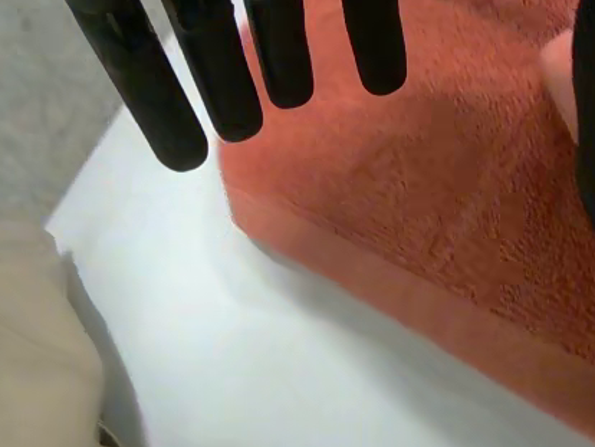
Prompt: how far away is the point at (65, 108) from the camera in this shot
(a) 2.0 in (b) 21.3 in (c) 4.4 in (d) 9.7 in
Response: (b)

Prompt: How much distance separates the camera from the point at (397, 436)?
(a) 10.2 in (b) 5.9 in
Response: (b)

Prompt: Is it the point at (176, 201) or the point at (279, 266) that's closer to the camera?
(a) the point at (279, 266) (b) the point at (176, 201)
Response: (a)

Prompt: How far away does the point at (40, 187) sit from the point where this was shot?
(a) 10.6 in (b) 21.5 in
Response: (b)

